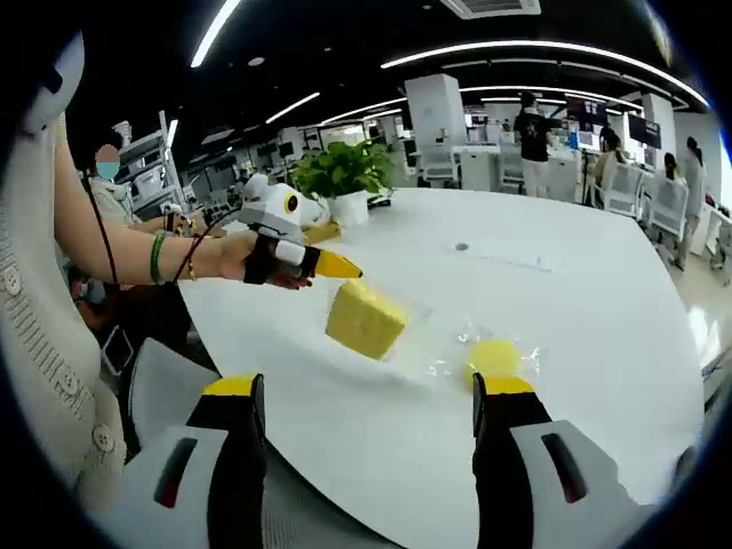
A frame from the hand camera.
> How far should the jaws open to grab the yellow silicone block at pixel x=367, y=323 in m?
0.081 m
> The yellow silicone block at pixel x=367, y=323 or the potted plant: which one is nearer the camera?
the yellow silicone block
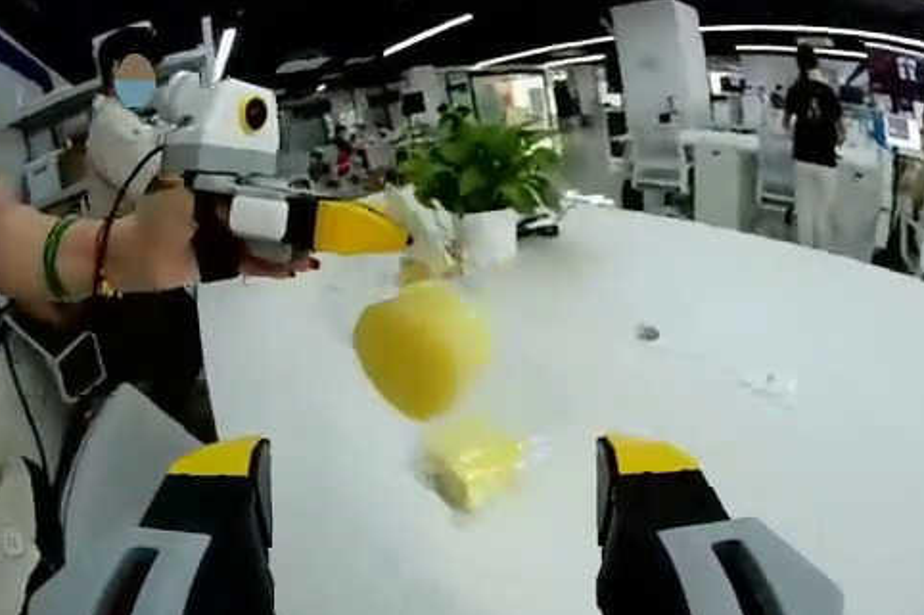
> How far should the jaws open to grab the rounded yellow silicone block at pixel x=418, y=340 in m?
0.067 m
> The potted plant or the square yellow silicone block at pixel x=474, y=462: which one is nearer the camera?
the square yellow silicone block
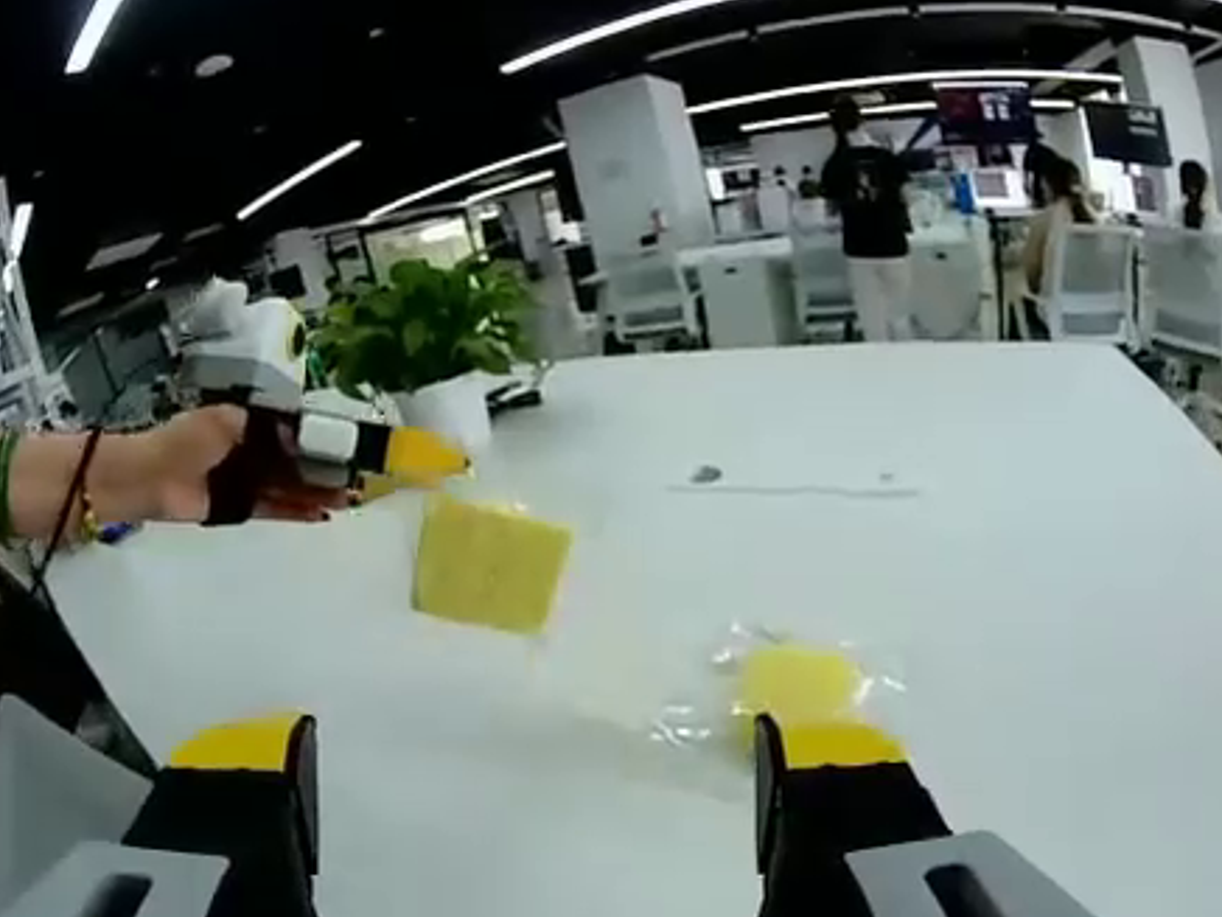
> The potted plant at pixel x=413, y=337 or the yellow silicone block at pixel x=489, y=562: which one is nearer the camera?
the yellow silicone block
